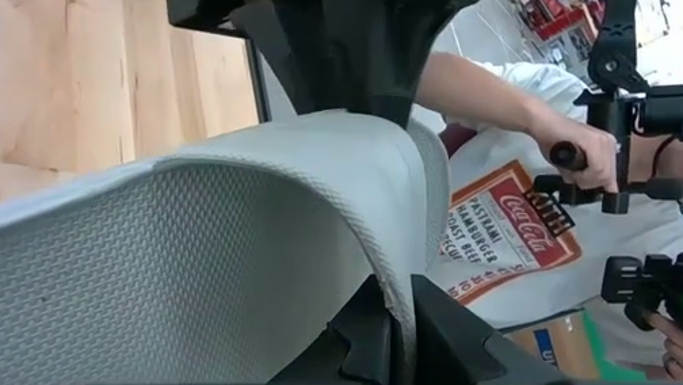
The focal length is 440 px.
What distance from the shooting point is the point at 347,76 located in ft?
0.49

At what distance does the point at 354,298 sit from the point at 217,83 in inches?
19.91

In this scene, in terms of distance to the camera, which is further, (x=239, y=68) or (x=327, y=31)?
(x=239, y=68)

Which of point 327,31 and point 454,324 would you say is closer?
point 454,324

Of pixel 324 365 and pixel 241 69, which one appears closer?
pixel 324 365

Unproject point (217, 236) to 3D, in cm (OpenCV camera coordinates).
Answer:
(-3.1, 1.1, 11.1)

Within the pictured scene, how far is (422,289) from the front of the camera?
93 millimetres

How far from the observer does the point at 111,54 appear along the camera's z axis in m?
0.44

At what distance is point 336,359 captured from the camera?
6.3 centimetres

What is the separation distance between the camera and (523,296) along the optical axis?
72.4 cm

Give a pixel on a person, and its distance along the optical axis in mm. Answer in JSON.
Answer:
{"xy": [527, 213], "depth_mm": 711}

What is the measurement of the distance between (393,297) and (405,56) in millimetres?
99

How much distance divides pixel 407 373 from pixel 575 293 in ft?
2.38

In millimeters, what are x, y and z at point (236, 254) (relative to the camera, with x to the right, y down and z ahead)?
(-27, 16, 115)

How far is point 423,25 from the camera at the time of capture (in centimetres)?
15.3

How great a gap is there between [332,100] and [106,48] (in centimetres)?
37.2

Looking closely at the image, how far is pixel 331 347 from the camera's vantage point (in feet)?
0.22

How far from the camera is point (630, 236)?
0.66 meters
